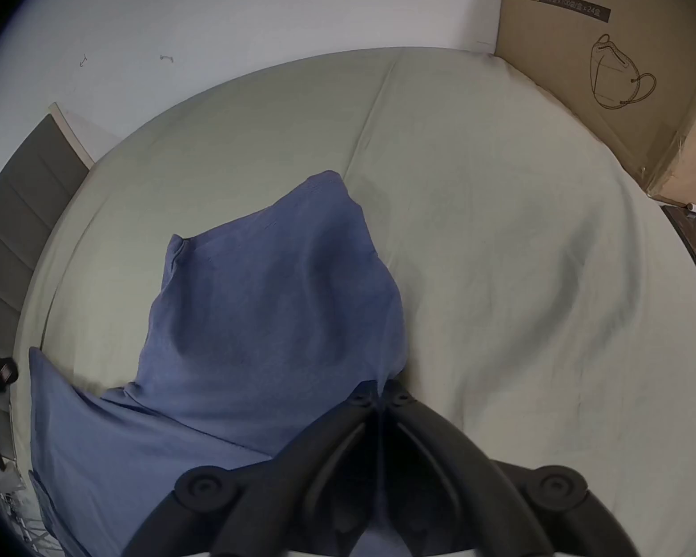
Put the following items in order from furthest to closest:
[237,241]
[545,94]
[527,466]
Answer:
[545,94], [237,241], [527,466]

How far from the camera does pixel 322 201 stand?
0.18 meters

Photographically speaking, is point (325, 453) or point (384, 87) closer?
point (325, 453)

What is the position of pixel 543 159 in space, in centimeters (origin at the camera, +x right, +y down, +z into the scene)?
(19.4, -12.4, 18.4)

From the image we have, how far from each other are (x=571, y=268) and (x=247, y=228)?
24.3 centimetres

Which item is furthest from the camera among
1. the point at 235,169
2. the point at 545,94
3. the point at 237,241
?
the point at 545,94

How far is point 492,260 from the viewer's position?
142 millimetres

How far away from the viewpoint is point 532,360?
0.11m

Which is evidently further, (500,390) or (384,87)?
(384,87)

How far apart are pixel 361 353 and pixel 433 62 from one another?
53.8 cm

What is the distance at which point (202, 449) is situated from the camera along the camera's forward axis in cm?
11.5

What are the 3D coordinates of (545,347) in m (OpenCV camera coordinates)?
(0.111, 0.040, 0.110)

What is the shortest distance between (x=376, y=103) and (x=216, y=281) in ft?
0.89

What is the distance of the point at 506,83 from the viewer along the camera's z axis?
11.56 inches

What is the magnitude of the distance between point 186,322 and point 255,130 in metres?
0.25

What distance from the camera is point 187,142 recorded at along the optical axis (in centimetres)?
32.6

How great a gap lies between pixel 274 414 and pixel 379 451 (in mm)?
66

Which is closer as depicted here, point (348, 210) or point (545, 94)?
point (348, 210)

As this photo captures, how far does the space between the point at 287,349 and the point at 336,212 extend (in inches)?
3.77

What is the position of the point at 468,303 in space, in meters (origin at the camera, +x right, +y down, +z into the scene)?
(0.068, 0.014, 0.132)

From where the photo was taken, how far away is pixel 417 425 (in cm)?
6.9

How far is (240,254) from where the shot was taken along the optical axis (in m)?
0.18

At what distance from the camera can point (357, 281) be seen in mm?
149
